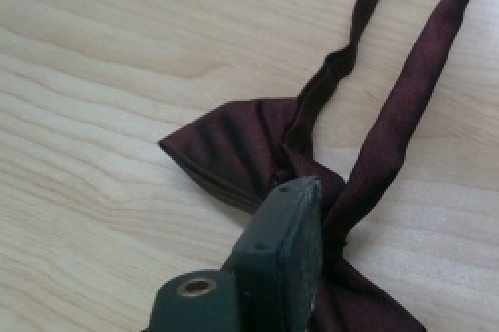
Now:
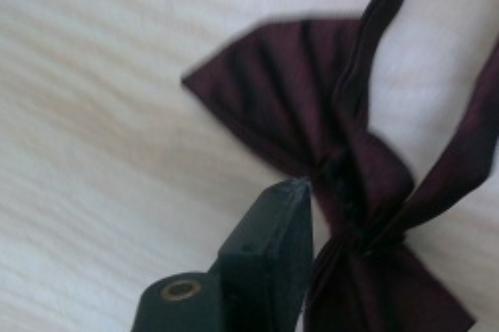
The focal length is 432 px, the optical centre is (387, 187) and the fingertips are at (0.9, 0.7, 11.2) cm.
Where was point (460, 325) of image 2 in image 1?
out of view
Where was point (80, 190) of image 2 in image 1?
[58, 253]
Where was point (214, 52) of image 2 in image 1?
[187, 124]
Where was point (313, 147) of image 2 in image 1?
[265, 185]
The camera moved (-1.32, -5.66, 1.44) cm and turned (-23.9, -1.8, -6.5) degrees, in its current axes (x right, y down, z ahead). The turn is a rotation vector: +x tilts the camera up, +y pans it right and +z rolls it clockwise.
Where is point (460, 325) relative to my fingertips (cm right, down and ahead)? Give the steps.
In image 1: out of view, so can't triangulate
Depth ≈ 14.6 cm
Right of the camera = (x − centre x) × depth / focal length = (460 − 387) × 14.6 / 432 = 2.5 cm
Down from the camera = (y − centre y) × depth / focal length = (325 − 187) × 14.6 / 432 = 4.7 cm
Offset = (right, down, depth) − fingertips = (2.5, 4.7, 14.6) − (0.9, 0.7, 11.2) = (1.6, 4.0, 3.4) cm
Between the fingers? no
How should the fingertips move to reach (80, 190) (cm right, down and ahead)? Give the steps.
In image 1: (58, 253)
Lens distortion: small
With the camera's turn undone = (58, 253) rotated by (23.9, 1.8, 6.5) degrees = (71, 32)
Shift in y = 32 − 190 = -158 px
Pixels from centre = 32 − 187 = -155 px
Depth = (focal length × move down − pixels from centre × move ahead) / shift = (432 × (-5.66) − (-155) × 1.44) / (-158) = (-2445.12 − (-223.2)) / (-158) = -2221.92 / (-158) = 14.1 cm
Right of the camera = (x − centre x) × depth / focal length = (80 − 387) × 14.1 / 432 = -10.0 cm
Down from the camera = (y − centre y) × depth / focal length = (190 − 187) × 14.1 / 432 = 0.1 cm
Offset = (right, down, depth) − fingertips = (-10.0, 0.1, 14.1) − (0.9, 0.7, 11.2) = (-10.9, -0.6, 2.9) cm
Between the fingers? no
